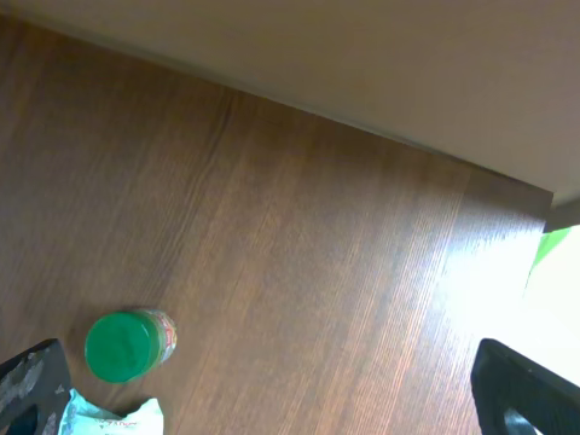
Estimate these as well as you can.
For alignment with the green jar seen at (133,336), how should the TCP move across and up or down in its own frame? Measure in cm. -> 13.5 to the left, 18.8 down
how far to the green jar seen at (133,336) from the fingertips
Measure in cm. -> 31.8
